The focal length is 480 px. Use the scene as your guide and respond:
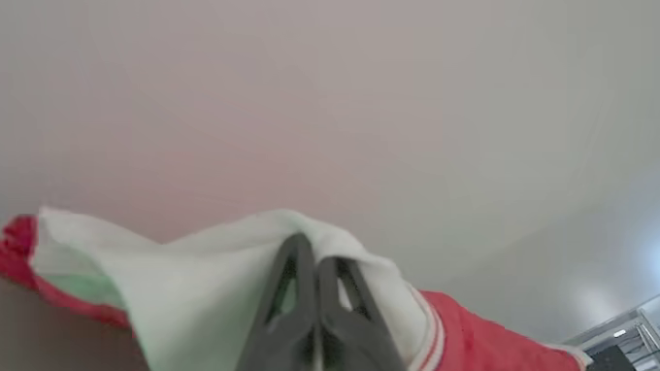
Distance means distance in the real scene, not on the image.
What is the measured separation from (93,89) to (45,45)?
40 millimetres

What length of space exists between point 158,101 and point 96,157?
0.066m

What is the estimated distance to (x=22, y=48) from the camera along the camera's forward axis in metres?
0.282

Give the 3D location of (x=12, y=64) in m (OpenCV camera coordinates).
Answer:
(-0.198, -0.076, 0.287)

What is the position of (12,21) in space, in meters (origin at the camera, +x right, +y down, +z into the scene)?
(-0.188, -0.097, 0.271)

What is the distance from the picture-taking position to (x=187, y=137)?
354 millimetres

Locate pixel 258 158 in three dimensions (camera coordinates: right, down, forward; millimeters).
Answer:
(-58, -22, 386)

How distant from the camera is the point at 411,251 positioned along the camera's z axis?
20.67 inches

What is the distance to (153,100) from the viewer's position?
32.8 centimetres

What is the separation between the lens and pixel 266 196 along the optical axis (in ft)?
1.356

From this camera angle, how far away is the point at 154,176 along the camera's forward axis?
36.8 cm

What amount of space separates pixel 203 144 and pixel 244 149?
0.032 m

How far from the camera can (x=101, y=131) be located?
33.2cm

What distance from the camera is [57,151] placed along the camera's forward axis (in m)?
0.332

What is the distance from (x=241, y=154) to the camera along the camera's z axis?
0.379 m
